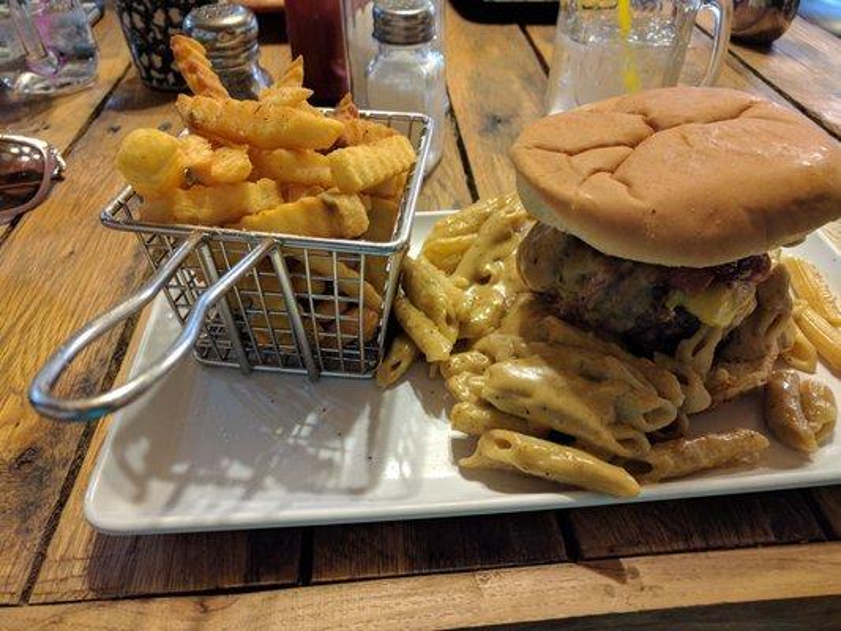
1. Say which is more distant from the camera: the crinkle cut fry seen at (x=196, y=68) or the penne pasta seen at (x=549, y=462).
The crinkle cut fry
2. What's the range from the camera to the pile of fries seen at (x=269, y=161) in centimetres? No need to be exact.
Approx. 32 centimetres
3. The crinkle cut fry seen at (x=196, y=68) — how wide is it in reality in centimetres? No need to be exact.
Approx. 1 centimetre
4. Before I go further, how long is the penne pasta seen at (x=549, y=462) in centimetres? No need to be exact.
Approx. 5 centimetres
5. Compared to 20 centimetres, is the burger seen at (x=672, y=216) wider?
No
